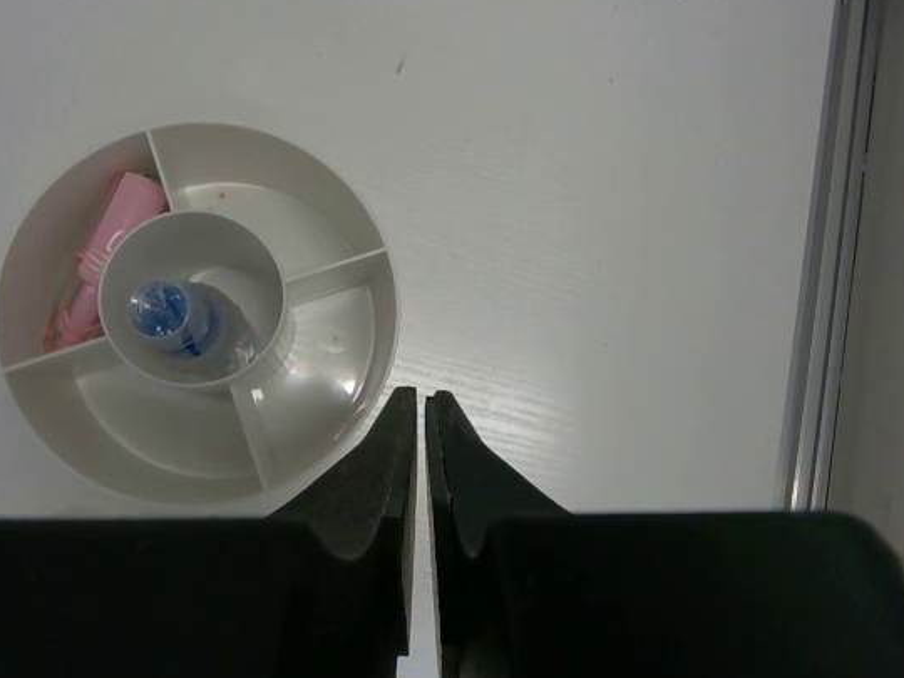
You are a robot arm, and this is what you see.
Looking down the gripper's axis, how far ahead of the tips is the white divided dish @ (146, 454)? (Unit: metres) 0.07 m along the approach axis.
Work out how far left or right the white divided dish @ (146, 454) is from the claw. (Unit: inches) Should be 5 in to the left.
